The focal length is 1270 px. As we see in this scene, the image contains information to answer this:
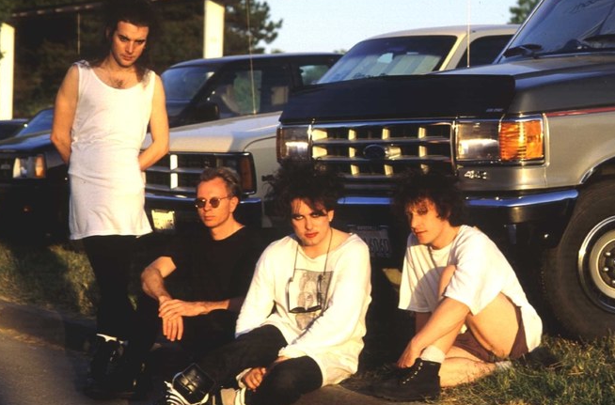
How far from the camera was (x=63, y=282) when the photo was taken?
32.8ft

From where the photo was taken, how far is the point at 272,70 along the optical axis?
12243mm

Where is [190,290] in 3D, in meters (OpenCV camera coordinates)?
(-0.64, 0.48, 6.89)

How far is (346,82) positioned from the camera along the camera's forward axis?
8.00 metres

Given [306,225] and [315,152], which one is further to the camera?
[315,152]

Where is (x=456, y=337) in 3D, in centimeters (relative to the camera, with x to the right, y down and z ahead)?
(73, 67, 621)

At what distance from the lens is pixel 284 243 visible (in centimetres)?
639

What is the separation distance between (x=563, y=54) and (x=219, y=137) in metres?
3.04

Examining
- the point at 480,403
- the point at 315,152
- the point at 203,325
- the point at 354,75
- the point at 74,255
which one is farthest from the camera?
the point at 74,255

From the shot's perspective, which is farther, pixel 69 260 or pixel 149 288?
pixel 69 260

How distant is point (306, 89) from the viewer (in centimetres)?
841

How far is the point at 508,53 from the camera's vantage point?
855 cm

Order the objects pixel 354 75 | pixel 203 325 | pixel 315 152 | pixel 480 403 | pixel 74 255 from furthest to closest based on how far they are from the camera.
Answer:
pixel 74 255, pixel 354 75, pixel 315 152, pixel 203 325, pixel 480 403

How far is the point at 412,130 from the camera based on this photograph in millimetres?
7397

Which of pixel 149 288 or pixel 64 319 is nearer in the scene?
pixel 149 288

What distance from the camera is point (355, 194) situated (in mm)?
7673

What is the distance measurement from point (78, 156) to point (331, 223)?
1.78 metres

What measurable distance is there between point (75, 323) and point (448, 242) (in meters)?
3.07

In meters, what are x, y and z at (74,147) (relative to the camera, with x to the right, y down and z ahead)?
(-1.16, -0.27, 6.35)

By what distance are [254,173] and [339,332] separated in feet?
12.0

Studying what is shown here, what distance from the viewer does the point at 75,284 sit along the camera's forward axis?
385 inches

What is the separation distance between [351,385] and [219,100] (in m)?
6.18

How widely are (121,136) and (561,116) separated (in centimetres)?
239
